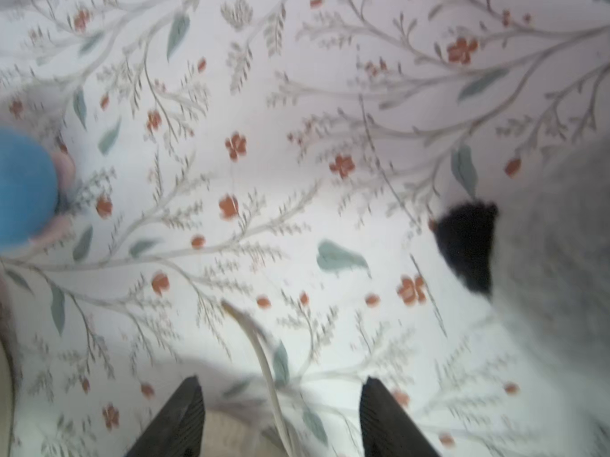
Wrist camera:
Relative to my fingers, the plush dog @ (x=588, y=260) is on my right.
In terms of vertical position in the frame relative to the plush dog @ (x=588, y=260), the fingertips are further down.
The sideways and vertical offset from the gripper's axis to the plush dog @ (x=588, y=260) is 97 mm right and 36 mm up.
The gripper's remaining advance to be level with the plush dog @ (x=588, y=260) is 19 mm.
